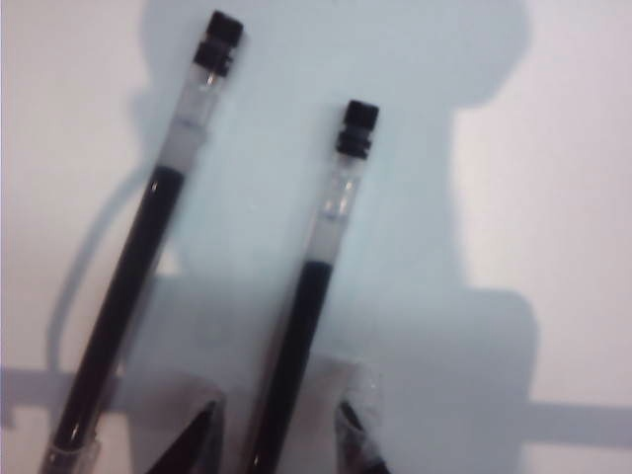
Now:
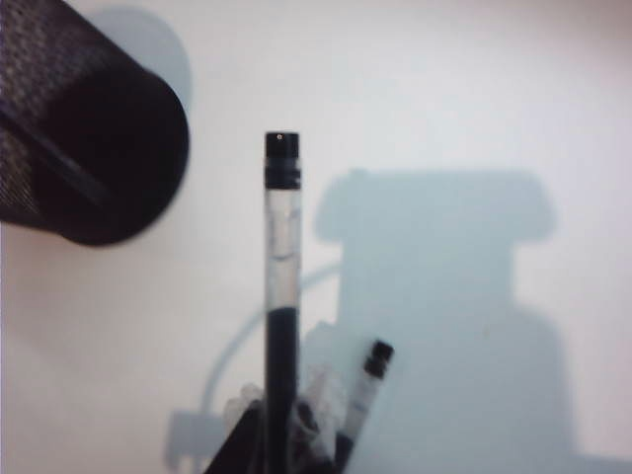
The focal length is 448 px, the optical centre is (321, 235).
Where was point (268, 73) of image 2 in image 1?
out of view
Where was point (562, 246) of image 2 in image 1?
out of view
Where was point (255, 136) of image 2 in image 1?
out of view
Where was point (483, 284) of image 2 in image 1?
out of view
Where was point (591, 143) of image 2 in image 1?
out of view
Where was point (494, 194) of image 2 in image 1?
out of view
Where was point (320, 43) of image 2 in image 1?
out of view
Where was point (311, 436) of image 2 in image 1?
on the gripper
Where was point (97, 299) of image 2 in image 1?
out of view
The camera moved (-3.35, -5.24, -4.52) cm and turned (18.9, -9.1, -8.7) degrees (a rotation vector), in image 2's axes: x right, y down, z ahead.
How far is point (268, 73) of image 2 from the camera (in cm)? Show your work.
In image 1: out of view, so can't triangulate
Depth ≈ 18.4 cm
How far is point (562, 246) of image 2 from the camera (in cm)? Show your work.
In image 1: out of view, so can't triangulate
Depth ≈ 15.1 cm
